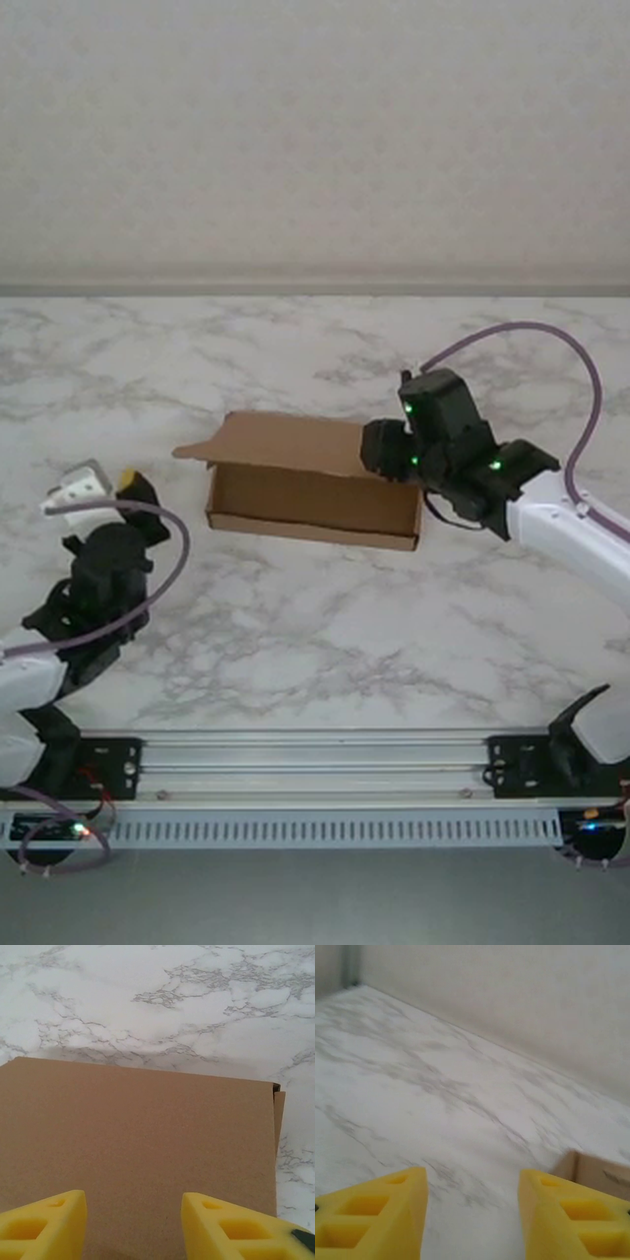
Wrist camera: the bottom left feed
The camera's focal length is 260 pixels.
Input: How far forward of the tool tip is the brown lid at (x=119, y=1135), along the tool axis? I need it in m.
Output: 0.084 metres or so.
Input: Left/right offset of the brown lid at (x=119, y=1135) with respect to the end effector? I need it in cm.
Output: Just about 1.0 centimetres to the left.
